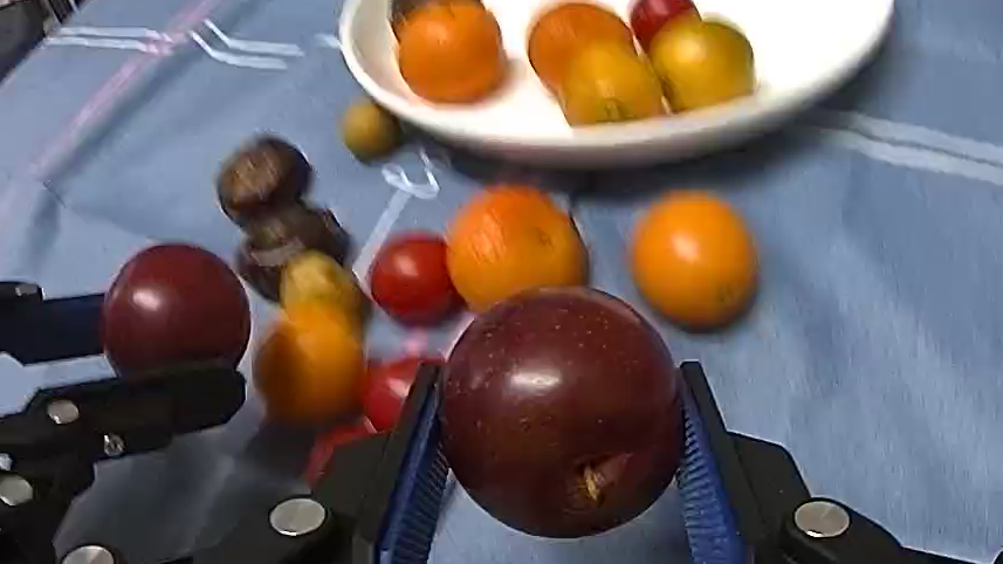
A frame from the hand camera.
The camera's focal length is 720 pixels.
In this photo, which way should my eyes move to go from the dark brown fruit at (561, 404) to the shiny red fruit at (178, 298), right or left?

left

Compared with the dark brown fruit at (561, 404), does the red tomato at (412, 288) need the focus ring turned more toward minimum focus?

no

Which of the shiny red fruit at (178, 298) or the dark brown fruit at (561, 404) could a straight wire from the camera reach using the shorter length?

the dark brown fruit

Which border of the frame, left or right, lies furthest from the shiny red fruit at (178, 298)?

right

